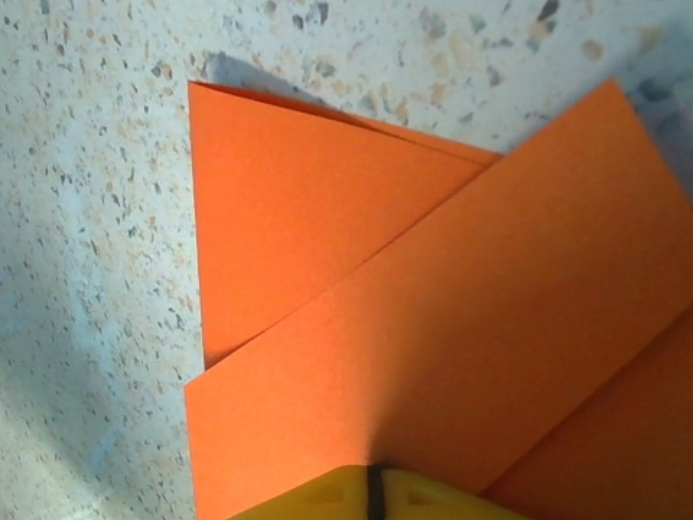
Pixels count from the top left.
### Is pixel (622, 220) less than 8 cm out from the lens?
Yes

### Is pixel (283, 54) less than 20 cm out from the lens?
Yes

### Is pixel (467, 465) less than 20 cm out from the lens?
Yes

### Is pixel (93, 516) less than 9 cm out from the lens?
No

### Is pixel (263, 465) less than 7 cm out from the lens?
No

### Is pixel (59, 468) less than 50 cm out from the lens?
Yes

